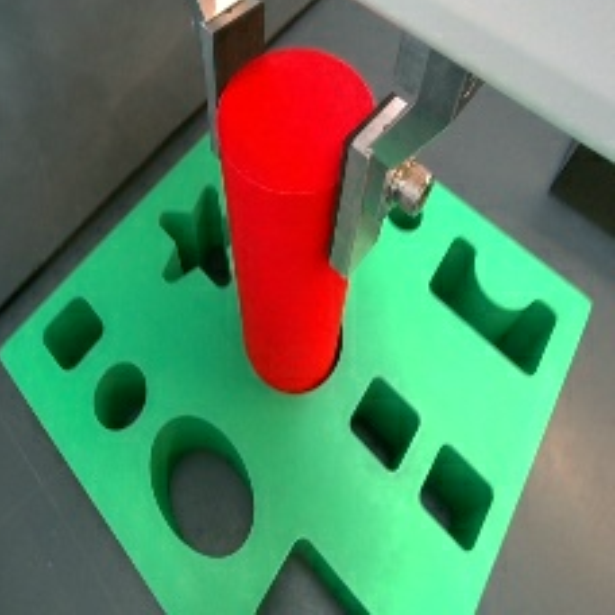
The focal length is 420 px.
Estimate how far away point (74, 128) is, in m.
0.300
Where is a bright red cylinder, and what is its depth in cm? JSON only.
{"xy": [284, 122], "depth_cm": 13.3}
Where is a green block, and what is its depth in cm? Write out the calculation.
Pixel: (400, 478)
Edge pixels: (46, 301), (522, 482)
Size in the image = sqrt((522 - 46)^2 + (482 - 301)^2) = 509 px
Physical size ≈ 25.1 cm
Depth = focal length * physical size / size in the image = 420 * 25.1 / 509 = 20.7 cm
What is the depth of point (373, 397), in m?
0.230
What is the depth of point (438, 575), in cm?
17.9
